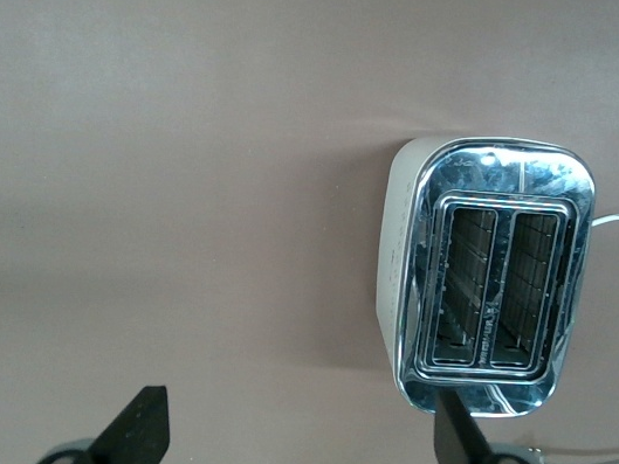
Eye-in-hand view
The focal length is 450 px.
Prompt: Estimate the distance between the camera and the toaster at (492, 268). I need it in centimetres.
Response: 36.8

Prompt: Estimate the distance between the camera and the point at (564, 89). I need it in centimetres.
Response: 50.5

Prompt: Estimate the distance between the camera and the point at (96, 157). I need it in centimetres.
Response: 53.9

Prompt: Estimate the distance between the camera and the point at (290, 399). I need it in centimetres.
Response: 60.1

